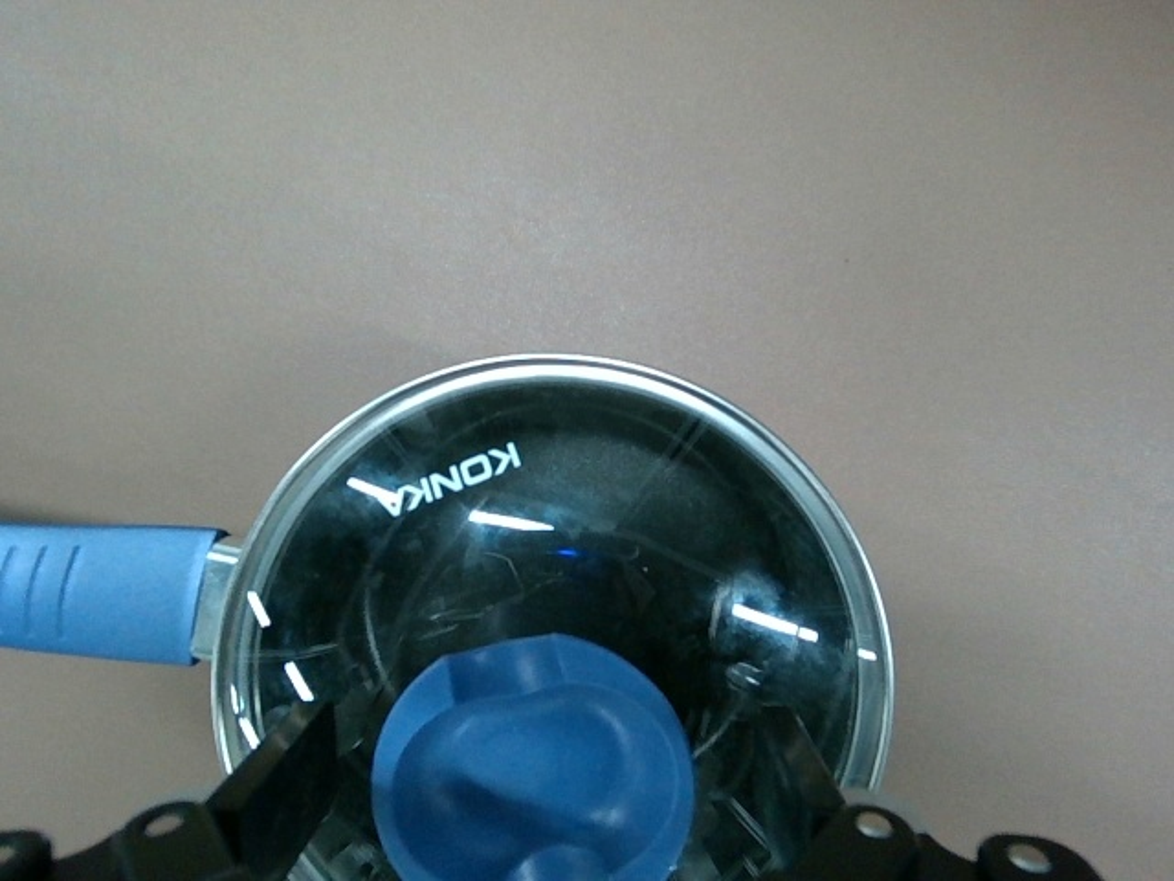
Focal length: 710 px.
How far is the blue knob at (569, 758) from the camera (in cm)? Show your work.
Actual size: about 6.0 cm
Endpoints: (375, 758), (690, 758)
Size in the image = 690 - 375 = 315 px
Depth = focal length * actual size / size in the image = 710 * 6.0 / 315 = 13.5 cm
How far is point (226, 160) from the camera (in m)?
0.264
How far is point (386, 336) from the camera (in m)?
0.265
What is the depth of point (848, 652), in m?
0.179
